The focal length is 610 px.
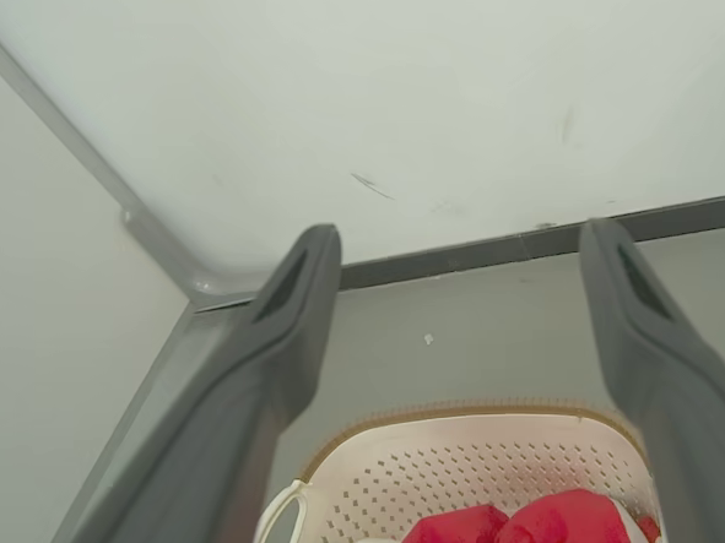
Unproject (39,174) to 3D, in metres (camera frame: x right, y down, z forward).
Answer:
(-0.408, -0.124, 0.810)

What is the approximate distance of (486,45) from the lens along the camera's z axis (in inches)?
22.48

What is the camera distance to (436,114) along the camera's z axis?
25.17 inches

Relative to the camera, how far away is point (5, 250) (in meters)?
0.76

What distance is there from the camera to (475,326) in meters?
0.77

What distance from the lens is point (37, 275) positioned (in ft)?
2.57

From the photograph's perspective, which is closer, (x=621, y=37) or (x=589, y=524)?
(x=589, y=524)

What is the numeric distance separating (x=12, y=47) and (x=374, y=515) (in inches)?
26.80

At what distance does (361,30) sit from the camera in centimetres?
59.9

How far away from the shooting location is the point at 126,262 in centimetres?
89.6

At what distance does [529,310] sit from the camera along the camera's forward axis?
740 millimetres

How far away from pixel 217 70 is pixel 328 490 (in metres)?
0.46

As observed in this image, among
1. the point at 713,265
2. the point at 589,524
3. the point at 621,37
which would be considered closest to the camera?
the point at 589,524

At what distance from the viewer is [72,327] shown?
80.9 cm

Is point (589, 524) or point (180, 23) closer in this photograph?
point (589, 524)

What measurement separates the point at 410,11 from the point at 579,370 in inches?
16.29

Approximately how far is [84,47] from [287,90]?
245mm

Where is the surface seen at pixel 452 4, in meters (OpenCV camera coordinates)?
(0.084, -0.250, 0.554)

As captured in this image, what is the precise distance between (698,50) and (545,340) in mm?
348

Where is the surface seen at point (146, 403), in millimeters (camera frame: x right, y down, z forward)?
(-290, 180, 854)

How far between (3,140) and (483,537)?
721 millimetres

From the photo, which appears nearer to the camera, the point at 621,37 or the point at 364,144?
the point at 621,37

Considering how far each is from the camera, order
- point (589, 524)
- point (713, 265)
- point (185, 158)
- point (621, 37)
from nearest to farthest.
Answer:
point (589, 524)
point (621, 37)
point (713, 265)
point (185, 158)
